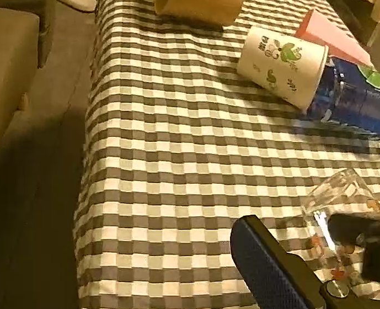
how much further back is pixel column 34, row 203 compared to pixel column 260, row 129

Roughly 16.0 inches.

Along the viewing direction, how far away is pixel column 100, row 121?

Roughly 10.8 inches.

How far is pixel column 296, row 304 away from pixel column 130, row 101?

Roughly 9.3 inches.

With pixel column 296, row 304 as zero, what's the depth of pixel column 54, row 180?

Roughly 27.0 inches.

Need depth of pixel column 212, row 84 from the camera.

Roughly 12.9 inches.

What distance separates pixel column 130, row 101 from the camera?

Roughly 11.3 inches.

